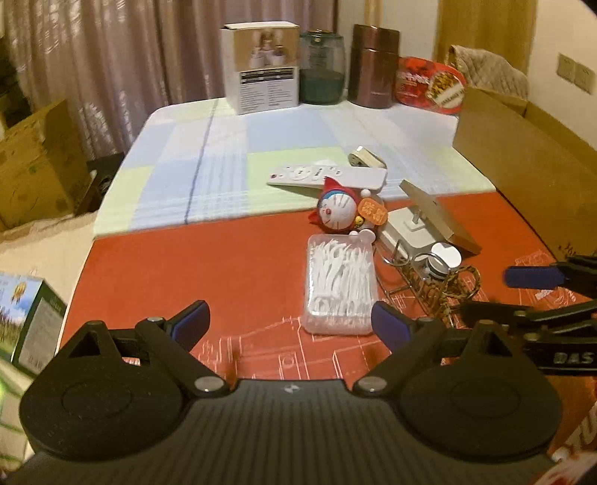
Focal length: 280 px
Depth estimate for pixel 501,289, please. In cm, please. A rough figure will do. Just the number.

23

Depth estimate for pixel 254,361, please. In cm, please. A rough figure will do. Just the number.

19

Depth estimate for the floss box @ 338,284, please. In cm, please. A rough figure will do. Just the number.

21

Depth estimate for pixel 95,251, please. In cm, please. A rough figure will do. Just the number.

27

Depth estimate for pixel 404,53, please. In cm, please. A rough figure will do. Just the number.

72

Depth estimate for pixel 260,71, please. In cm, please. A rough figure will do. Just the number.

47

